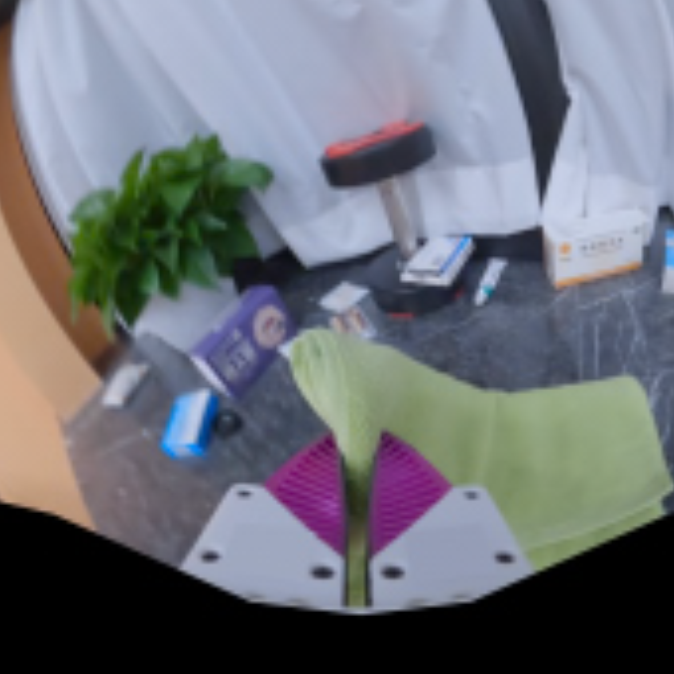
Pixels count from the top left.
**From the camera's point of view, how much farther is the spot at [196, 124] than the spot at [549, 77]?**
22.8 cm

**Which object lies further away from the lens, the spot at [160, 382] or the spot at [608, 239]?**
the spot at [160, 382]

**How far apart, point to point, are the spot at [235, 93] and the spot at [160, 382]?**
56.6 cm

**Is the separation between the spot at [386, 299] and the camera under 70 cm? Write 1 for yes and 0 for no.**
1

